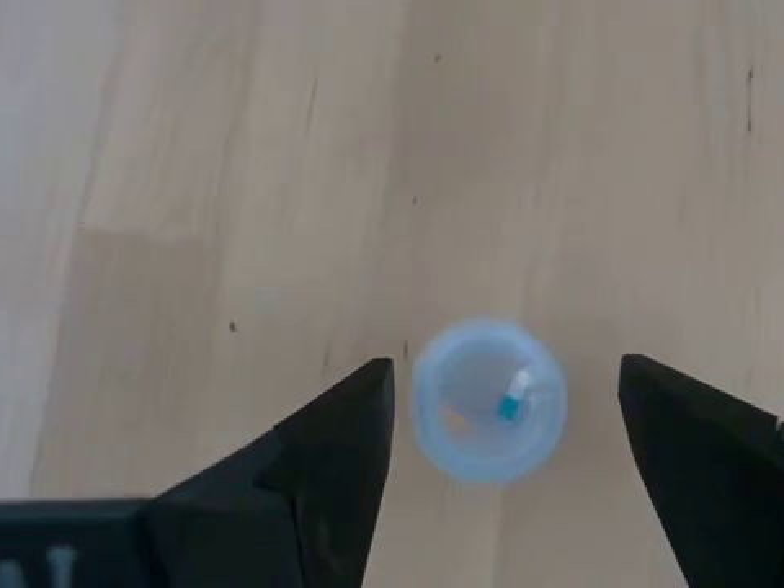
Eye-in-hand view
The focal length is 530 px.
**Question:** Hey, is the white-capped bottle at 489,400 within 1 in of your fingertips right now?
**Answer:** no

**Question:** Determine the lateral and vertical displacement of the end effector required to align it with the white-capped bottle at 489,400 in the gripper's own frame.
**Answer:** 0.1 in left, 1.2 in down

